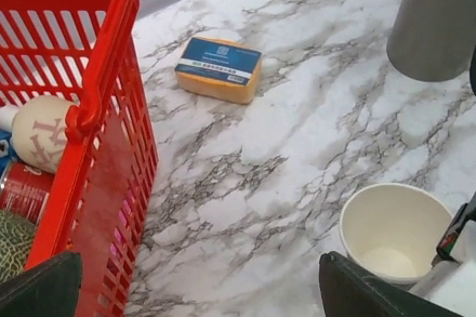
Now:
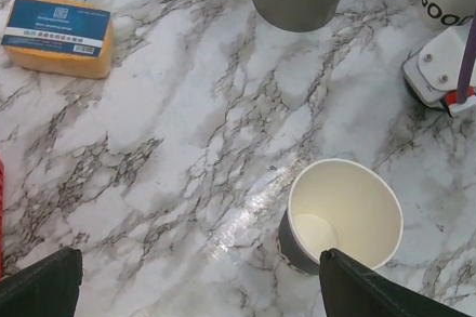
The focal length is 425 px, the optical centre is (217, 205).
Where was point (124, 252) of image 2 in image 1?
[239, 244]
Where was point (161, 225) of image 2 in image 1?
[273, 227]
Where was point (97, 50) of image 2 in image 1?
[246, 80]
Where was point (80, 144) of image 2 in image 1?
[219, 153]
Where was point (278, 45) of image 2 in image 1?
[405, 92]
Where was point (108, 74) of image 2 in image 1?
[251, 101]
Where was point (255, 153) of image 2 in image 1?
[368, 180]
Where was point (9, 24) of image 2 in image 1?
[183, 56]
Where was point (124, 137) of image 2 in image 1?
[255, 152]
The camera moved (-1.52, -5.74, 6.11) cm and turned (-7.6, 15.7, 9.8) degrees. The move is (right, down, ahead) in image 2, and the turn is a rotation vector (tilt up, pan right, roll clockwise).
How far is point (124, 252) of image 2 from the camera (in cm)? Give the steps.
In image 1: (239, 244)
Lens distortion: small
With the camera's turn undone = (239, 244) rotated by (7.6, -15.7, -9.8) degrees = (123, 193)
Shift in y = 193 - 252 = -59 px
Pixels from centre = 193 - 205 = -12 px
Depth = (focal length × move down - pixels from centre × move ahead) / shift = (425 × (-5.74) - (-12) × 6.11) / (-59) = (-2439.5 - (-73.32)) / (-59) = -2366.18 / (-59) = 40.1 cm
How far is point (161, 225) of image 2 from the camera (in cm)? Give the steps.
In image 1: (273, 227)
Lens distortion: small
With the camera's turn undone = (273, 227) rotated by (7.6, -15.7, -9.8) degrees = (154, 171)
Shift in y = 171 - 225 = -54 px
Pixels from centre = 171 - 205 = -34 px
Depth = (focal length × move down - pixels from centre × move ahead) / shift = (425 × (-5.74) - (-34) × 6.11) / (-54) = (-2439.5 - (-207.74)) / (-54) = -2231.76 / (-54) = 41.3 cm
